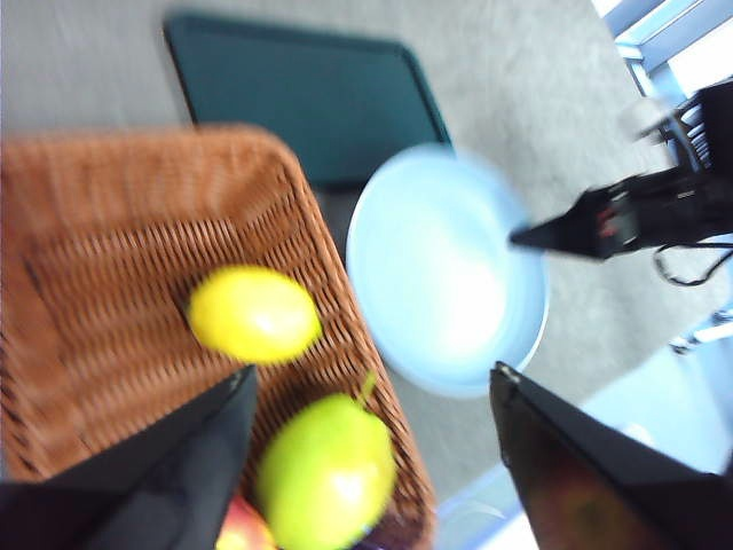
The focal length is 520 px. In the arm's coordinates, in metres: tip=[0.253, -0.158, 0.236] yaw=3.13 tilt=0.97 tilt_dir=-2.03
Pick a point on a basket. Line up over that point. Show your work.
Basket: pixel (118, 222)
Where the gripper would land: (172, 475)
Error right in the image: about -0.060 m
Error up in the image: about 0.144 m
Image right, in the arm's axes = (cos(yaw), sin(yaw)) = (cos(3.13), sin(3.13)) = (-1.000, 0.012)
Image up, in the arm's axes = (-sin(yaw), cos(yaw)) = (-0.012, -1.000)
Move = error right * image right + error up * image up = -0.060 * (-1.000, 0.012) + 0.144 * (-0.012, -1.000) = (0.058, -0.145) m
Target = tip + move = (0.253, -0.158) + (0.058, -0.145) = (0.311, -0.303) m
Length of the move = sqrt(0.058^2 + (-0.145)^2) = 0.156 m
Already lined up (within 0.02 m)? 0.156 >= 0.02, so no
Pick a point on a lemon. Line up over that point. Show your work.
Lemon: pixel (250, 314)
Where the gripper would land: (172, 475)
Error right in the image: about 0.015 m
Error up in the image: about 0.080 m
Image right, in the arm's axes = (cos(yaw), sin(yaw)) = (cos(3.13), sin(3.13)) = (-1.000, 0.012)
Image up, in the arm's axes = (-sin(yaw), cos(yaw)) = (-0.012, -1.000)
Move = error right * image right + error up * image up = 0.015 * (-1.000, 0.012) + 0.080 * (-0.012, -1.000) = (-0.016, -0.080) m
Target = tip + move = (0.253, -0.158) + (-0.016, -0.080) = (0.237, -0.238) m
Length of the move = sqrt((-0.016)^2 + (-0.080)^2) = 0.082 m
Already lined up (within 0.02 m)? 0.082 >= 0.02, so no
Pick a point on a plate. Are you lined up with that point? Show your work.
Plate: pixel (451, 298)
Where the gripper would land: (172, 475)
Error right in the image: about 0.221 m
Error up in the image: about 0.165 m
Image right, in the arm's axes = (cos(yaw), sin(yaw)) = (cos(3.13), sin(3.13)) = (-1.000, 0.012)
Image up, in the arm's axes = (-sin(yaw), cos(yaw)) = (-0.012, -1.000)
Move = error right * image right + error up * image up = 0.221 * (-1.000, 0.012) + 0.165 * (-0.012, -1.000) = (-0.223, -0.162) m
Target = tip + move = (0.253, -0.158) + (-0.223, -0.162) = (0.030, -0.320) m
Length of the move = sqrt((-0.223)^2 + (-0.162)^2) = 0.276 m
Lined up (within 0.02 m)? 0.276 >= 0.02, so no
